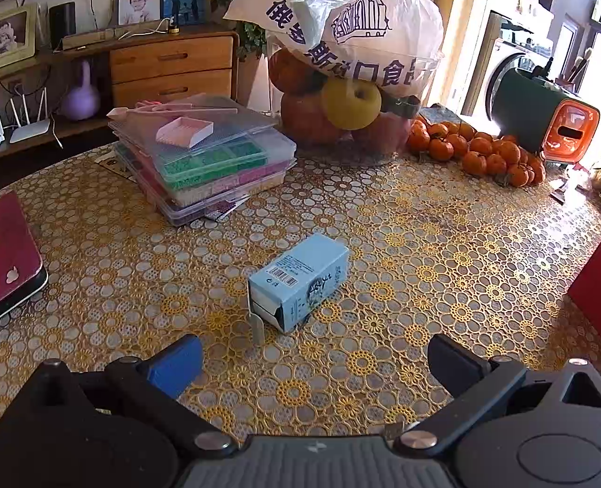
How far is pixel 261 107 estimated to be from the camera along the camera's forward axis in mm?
1532

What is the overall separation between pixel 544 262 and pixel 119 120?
0.492 metres

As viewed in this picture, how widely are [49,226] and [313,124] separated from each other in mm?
309

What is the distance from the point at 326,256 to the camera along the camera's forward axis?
0.788 ft

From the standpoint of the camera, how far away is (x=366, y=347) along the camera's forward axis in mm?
225

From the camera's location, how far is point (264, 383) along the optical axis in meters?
0.199

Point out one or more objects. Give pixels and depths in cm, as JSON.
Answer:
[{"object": "light blue carton", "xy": [298, 279], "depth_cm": 22.2}, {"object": "green-orange holder", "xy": [549, 119], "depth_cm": 44.0}, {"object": "plastic bag", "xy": [370, 19], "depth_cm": 27.9}]

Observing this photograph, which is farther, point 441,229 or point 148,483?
point 441,229

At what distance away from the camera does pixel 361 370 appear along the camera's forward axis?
0.212 meters

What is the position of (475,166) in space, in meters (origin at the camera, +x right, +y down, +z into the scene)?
(0.237, -0.107, 0.427)

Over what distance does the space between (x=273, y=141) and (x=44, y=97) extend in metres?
1.496

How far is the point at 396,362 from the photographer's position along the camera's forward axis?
0.217 m

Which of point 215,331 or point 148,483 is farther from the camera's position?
point 215,331

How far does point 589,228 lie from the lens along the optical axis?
1.255 ft

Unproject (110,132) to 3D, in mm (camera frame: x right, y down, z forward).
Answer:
(-772, -451, 1221)

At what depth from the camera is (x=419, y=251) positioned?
30.4cm

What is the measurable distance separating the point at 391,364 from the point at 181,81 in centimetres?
139.4

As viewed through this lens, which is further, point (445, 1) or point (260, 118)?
point (445, 1)
